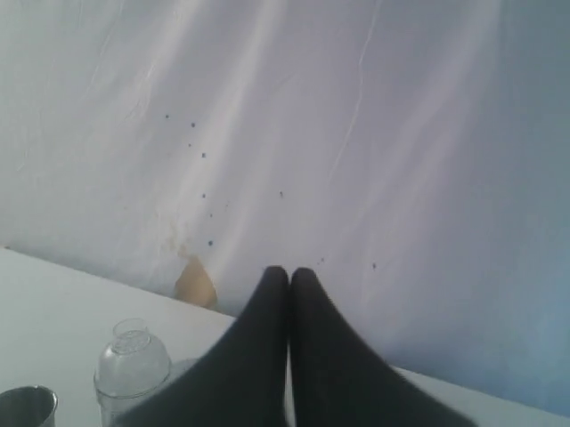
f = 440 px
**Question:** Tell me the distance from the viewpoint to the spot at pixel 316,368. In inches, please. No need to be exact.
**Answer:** 3 in

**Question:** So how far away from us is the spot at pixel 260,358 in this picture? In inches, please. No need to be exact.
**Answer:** 3 in

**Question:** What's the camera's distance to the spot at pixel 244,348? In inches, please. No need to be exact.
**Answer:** 3 in

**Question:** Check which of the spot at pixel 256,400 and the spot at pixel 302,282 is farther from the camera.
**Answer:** the spot at pixel 302,282

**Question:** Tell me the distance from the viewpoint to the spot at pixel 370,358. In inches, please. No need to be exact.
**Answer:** 3 in

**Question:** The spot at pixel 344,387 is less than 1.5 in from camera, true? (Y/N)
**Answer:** N

